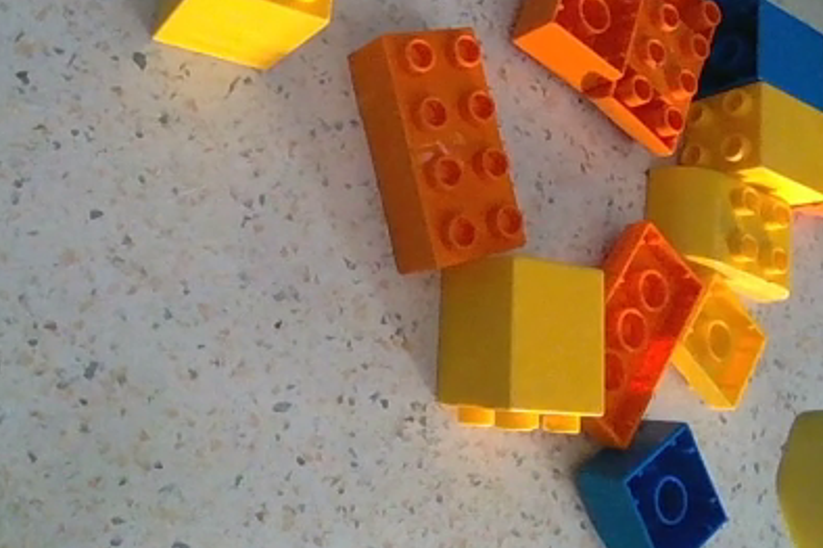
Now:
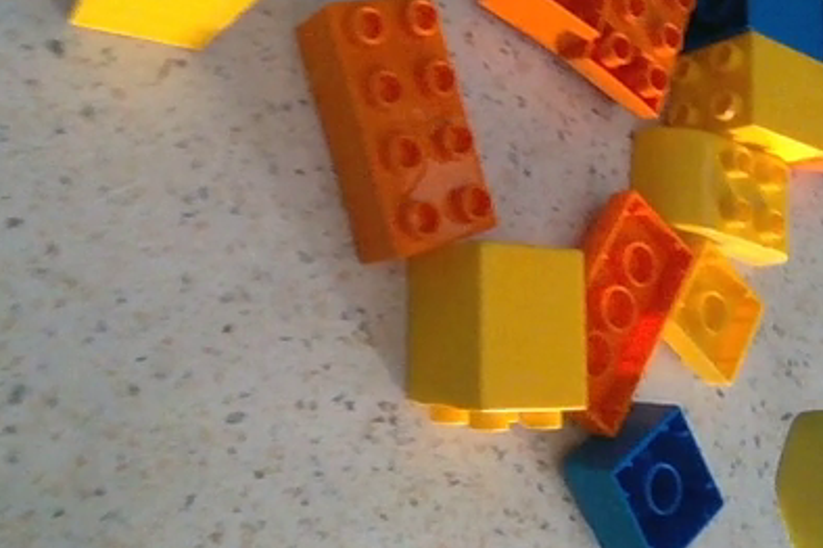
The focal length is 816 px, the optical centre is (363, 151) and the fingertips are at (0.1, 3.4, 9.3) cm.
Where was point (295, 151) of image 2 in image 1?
[345, 166]
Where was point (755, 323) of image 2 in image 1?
[757, 354]
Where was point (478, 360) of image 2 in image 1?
[507, 362]
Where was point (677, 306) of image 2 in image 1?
[686, 332]
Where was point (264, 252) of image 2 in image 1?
[313, 256]
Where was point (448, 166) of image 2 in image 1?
[484, 186]
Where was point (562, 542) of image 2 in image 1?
out of view
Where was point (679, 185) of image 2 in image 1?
[691, 219]
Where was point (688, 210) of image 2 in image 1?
[698, 243]
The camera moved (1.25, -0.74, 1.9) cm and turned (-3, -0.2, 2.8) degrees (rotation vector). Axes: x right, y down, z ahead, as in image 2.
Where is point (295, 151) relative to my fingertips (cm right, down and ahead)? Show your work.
In image 1: (345, 166)
Lens distortion: small
Without the rotation = (345, 166) rotated by (3, 0.2, -2.8) degrees = (348, 124)
Parallax in x = 348 - 295 = 53 px
Pixels from centre = 348 - 363 = -15 px
Depth = (focal length * move right - pixels from centre * move ahead) / parallax = (816 * 1.25 - (-15) * 1.9) / 53 = (1020 - (-28.5)) / 53 = 1048.5 / 53 = 19.8 cm
Right of the camera = (x - centre x) * depth / focal length = (295 - 363) * 19.8 / 816 = -1.7 cm
Down from the camera = (y - centre y) * depth / focal length = (151 - 151) * 19.8 / 816 = 0.0 cm
Offset = (right, down, depth) - fingertips = (-1.7, 0.0, 19.8) - (0.1, 3.4, 9.3) = (-1.8, -3.4, 10.5) cm
Between the fingers? no
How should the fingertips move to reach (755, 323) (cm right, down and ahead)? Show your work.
In image 1: (757, 354)
Lens distortion: small
Without the rotation = (757, 354) rotated by (3, 0.2, -2.8) degrees = (765, 290)
Parallax in y = 290 - 323 = -33 px
Pixels from centre = 290 - 151 = 139 px
Depth = (focal length * move down - pixels from centre * move ahead) / parallax = (816 * (-0.74) - 139 * 1.9) / (-33) = (-603.84 - 264.1) / (-33) = -867.94 / (-33) = 26.3 cm
Right of the camera = (x - centre x) * depth / focal length = (755 - 363) * 26.3 / 816 = 12.6 cm
Down from the camera = (y - centre y) * depth / focal length = (323 - 151) * 26.3 / 816 = 5.5 cm
Offset = (right, down, depth) - fingertips = (12.6, 5.5, 26.3) - (0.1, 3.4, 9.3) = (12.5, 2.1, 17.0) cm
Between the fingers? no
